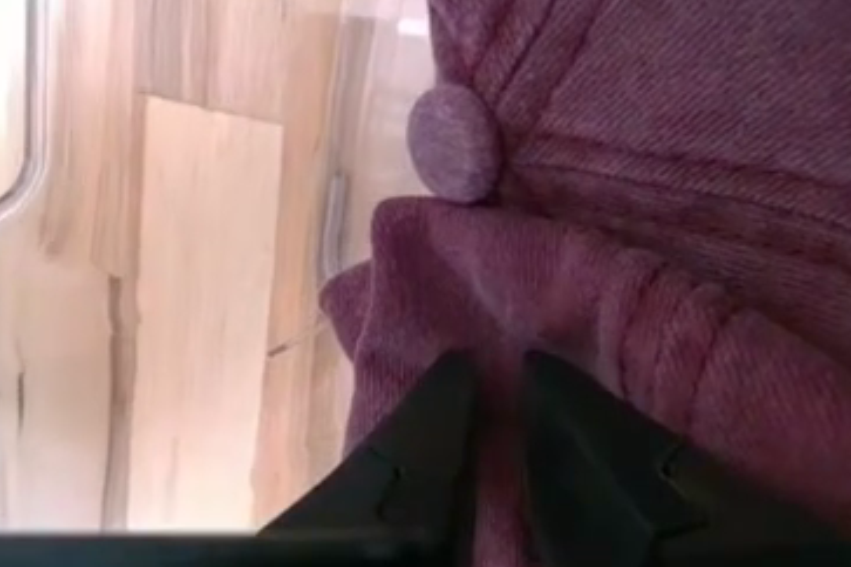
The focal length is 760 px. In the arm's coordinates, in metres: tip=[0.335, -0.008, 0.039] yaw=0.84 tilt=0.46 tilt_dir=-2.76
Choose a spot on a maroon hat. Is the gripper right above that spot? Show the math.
Maroon hat: at (791, 125)
Spot straight below the gripper: (580, 320)
Gap right in the image ≈ 0.036 m
Gap up in the image ≈ 0.038 m
Image right, in the arm's axes = (cos(yaw), sin(yaw)) = (cos(0.84), sin(0.84)) = (0.667, 0.745)
Image up, in the arm's axes = (-sin(yaw), cos(yaw)) = (-0.745, 0.667)
Move = gap right · image right + gap up · image up = 0.036 · (0.667, 0.745) + 0.038 · (-0.745, 0.667) = (-0.004, 0.052) m
Target = tip + move = (0.335, -0.008) + (-0.004, 0.052) = (0.331, 0.044) m
Length of the move = √((-0.004)² + 0.052²) = 0.052 m
Lined up (within 0.02 m)? 0.052 ≥ 0.02, so no
